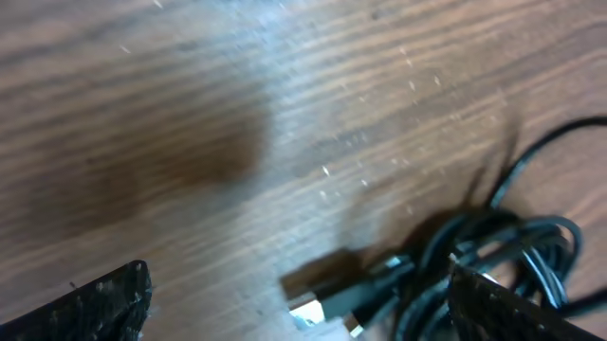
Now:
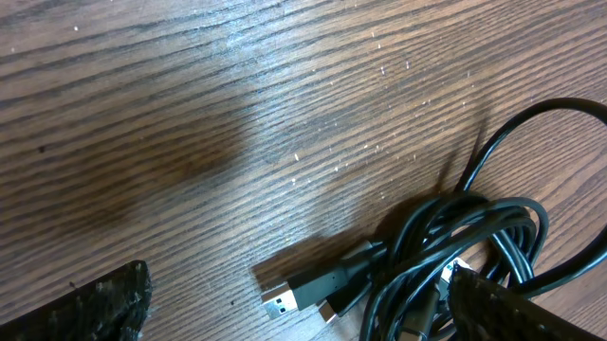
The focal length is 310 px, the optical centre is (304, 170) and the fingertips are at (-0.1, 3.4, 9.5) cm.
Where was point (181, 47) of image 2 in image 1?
[219, 65]
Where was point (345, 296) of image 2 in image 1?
[371, 309]
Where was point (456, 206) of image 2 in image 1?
[486, 222]
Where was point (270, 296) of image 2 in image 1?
[297, 306]
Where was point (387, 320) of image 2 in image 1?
[414, 335]
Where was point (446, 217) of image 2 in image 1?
[475, 233]
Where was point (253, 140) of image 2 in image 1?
[283, 154]
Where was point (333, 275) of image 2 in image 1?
[360, 288]
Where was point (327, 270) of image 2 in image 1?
[354, 283]
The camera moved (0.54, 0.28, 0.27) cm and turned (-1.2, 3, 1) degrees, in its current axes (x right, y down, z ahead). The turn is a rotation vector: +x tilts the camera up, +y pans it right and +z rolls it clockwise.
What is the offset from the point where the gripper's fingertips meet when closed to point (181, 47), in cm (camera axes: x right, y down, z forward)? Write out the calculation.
Match in image 1: (219, 65)
Lens distortion: small
Corrected for the turn = (219, 65) rotated by (1.2, -3, -1) degrees = (199, 58)
Shift in x = 199 - 181 = 18 px
Pixels from centre = 199 - 304 = -105 px
Depth = (focal length * move right - pixels from centre * move ahead) / shift = (310 * 0.54 - (-105) * 0.27) / 18 = (167.4 - (-28.35)) / 18 = 195.75 / 18 = 10.9 cm
Right of the camera = (x - centre x) * depth / focal length = (181 - 304) * 10.9 / 310 = -4.3 cm
Down from the camera = (y - centre y) * depth / focal length = (47 - 170) * 10.9 / 310 = -4.3 cm
Offset = (right, down, depth) - fingertips = (-4.3, -4.3, 10.9) - (-0.1, 3.4, 9.5) = (-4.2, -7.7, 1.4) cm
Would closing now pinch that exact spot? no
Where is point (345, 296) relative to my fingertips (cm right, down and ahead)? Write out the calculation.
Match in image 1: (371, 309)
Lens distortion: small
Corrected for the turn = (371, 309) rotated by (1.2, -3, -1) degrees = (356, 299)
Shift in x = 356 - 345 = 11 px
Pixels from centre = 356 - 304 = 52 px
Depth = (focal length * move right - pixels from centre * move ahead) / shift = (310 * 0.54 - 52 * 0.27) / 11 = (167.4 - 14.04) / 11 = 153.36 / 11 = 13.9 cm
Right of the camera = (x - centre x) * depth / focal length = (345 - 304) * 13.9 / 310 = 1.8 cm
Down from the camera = (y - centre y) * depth / focal length = (296 - 170) * 13.9 / 310 = 5.6 cm
Offset = (right, down, depth) - fingertips = (1.8, 5.6, 13.9) - (-0.1, 3.4, 9.5) = (1.9, 2.2, 4.4) cm
Would closing now pinch that exact spot? no
